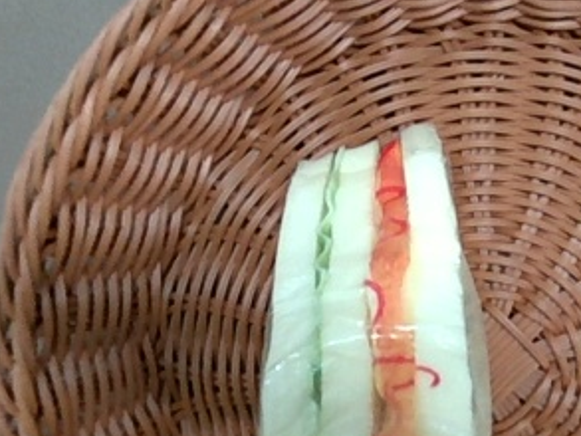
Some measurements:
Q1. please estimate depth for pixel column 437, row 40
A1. ~0.251 m

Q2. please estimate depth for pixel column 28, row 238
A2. ~0.226 m

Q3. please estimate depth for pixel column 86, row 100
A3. ~0.223 m

